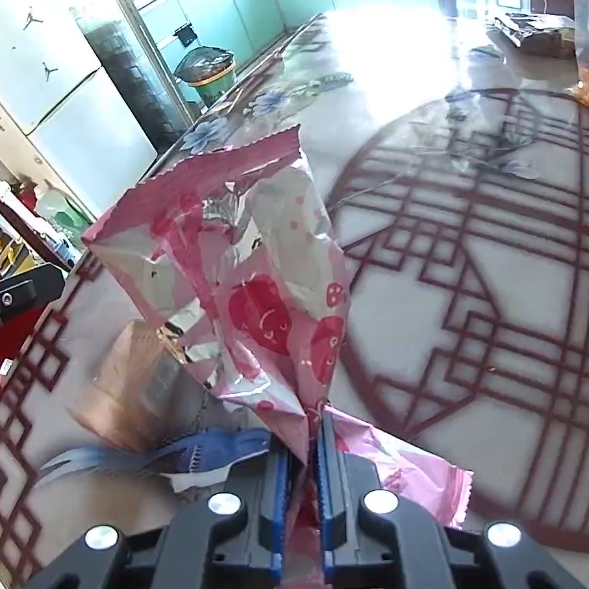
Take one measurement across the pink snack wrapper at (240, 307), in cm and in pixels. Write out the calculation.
Physical size ≈ 5.2 cm
Edge pixels: (178, 357), (331, 235)
Size in the image = √((331 − 178)² + (357 − 235)²) = 196 px
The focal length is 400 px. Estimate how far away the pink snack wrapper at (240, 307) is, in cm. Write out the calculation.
Depth = focal length × physical size ÷ size in the image = 400 × 5.2 ÷ 196 = 10.6 cm
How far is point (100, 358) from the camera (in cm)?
29.7
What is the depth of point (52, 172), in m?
1.414
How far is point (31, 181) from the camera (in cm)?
156.2
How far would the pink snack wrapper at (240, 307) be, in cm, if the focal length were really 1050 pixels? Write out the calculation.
Depth = focal length × physical size ÷ size in the image = 1050 × 5.2 ÷ 196 = 27.9 cm
